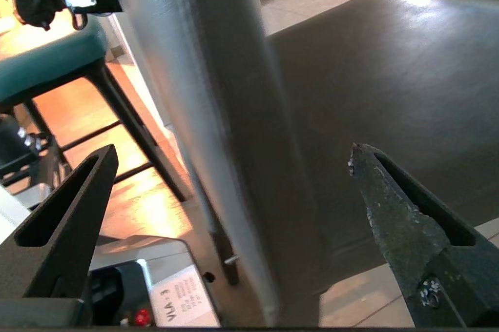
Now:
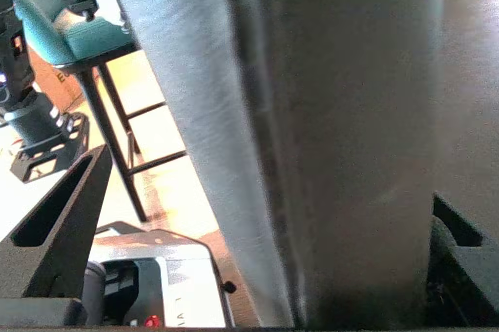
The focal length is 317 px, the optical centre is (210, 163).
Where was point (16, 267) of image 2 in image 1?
on the gripper
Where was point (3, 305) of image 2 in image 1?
on the gripper
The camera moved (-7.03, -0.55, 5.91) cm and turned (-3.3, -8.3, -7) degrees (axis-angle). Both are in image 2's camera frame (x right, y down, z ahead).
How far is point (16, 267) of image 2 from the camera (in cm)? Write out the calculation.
In image 1: it moves with the camera, so can't triangulate
Depth by eye ~ 6.8 cm
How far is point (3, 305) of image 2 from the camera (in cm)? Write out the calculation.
In image 1: it moves with the camera, so can't triangulate
Depth by eye ~ 5.9 cm
